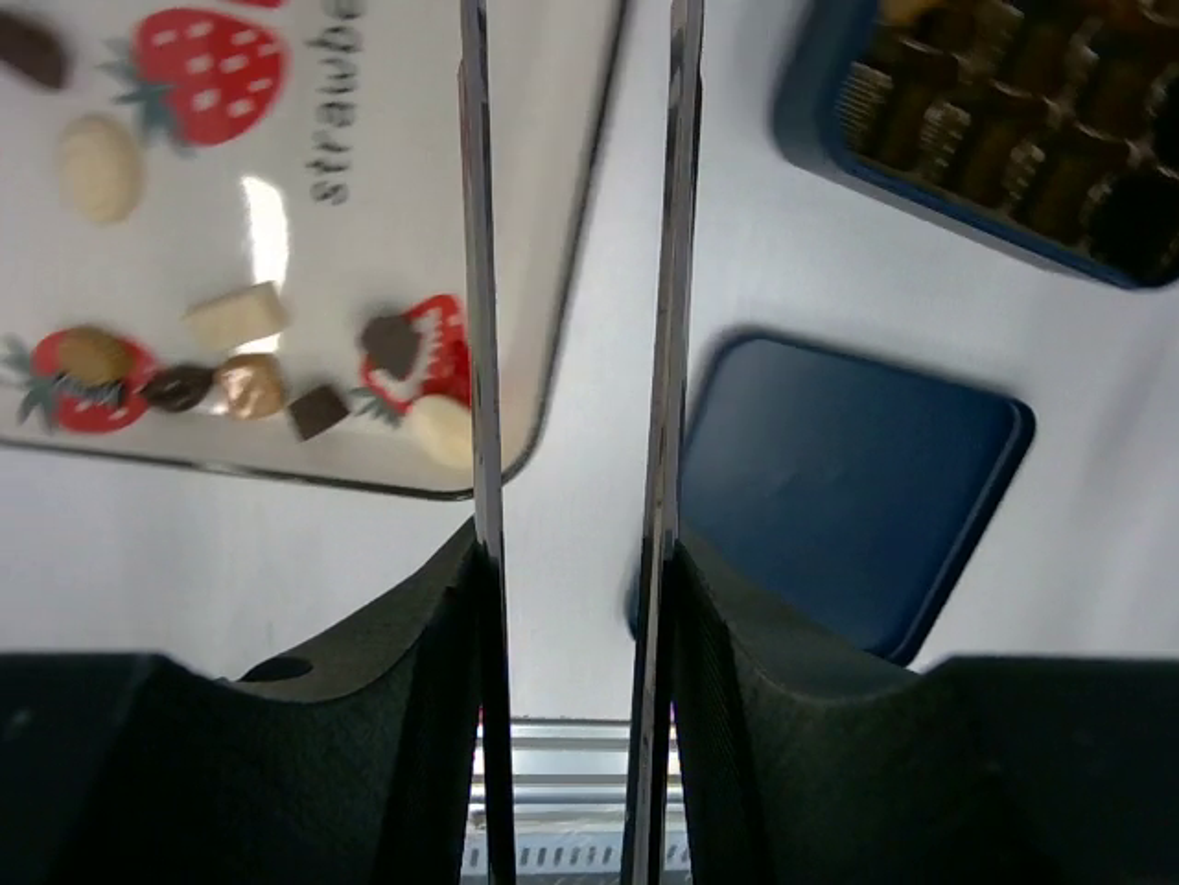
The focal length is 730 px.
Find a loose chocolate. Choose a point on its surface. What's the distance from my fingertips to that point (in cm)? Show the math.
Where the fingertips would meet: at (574, 535), depth ≈ 14.9 cm
Loose chocolate: at (249, 384), depth ≈ 30.8 cm
Ahead = object depth − fingertip depth = 30.8 − 14.9 = 15.9 cm
Right of the fingertips ≈ -14.3 cm
Down from the fingertips ≈ -4.5 cm
Straight-line distance = √(ahead² + right² + down²) = √(15.9² + (-14.3)² + (-4.5)²) = 21.9 cm
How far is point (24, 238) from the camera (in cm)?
28.2
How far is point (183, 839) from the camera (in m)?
0.037
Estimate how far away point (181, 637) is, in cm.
36.8
